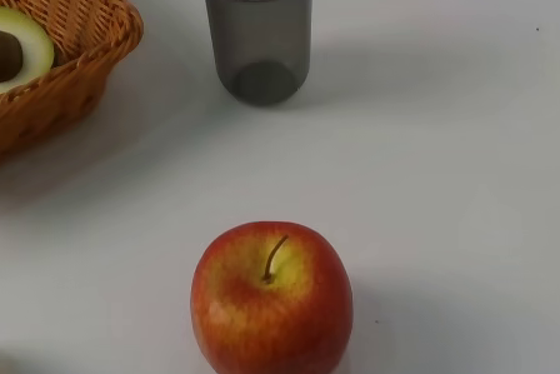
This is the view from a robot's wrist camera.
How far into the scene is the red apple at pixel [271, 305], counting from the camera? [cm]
33.6
